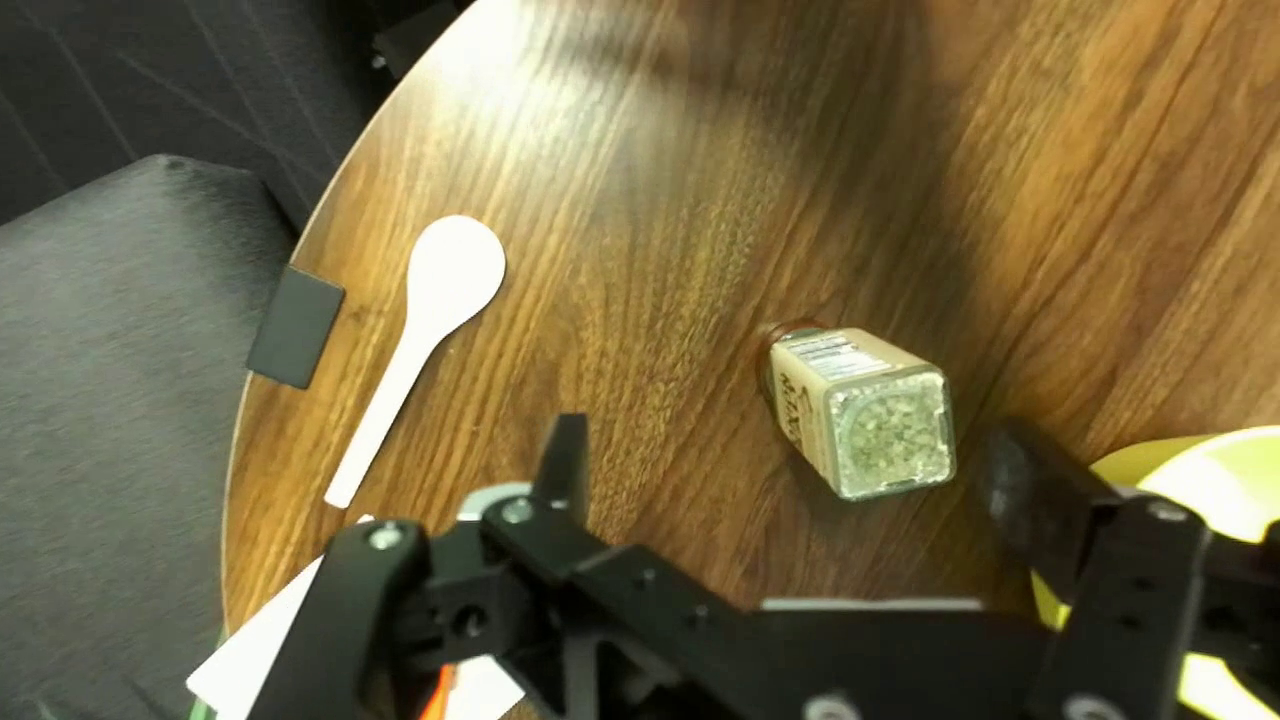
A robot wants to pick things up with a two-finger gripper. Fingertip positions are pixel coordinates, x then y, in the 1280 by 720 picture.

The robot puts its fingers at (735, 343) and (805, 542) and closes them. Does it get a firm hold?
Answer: No

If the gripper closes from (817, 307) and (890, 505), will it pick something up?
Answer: Yes

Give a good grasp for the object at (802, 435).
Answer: [[857, 292], [869, 517]]

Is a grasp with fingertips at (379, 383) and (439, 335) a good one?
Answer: No

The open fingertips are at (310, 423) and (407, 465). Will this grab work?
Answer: No

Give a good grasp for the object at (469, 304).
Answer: [[373, 340], [444, 378]]

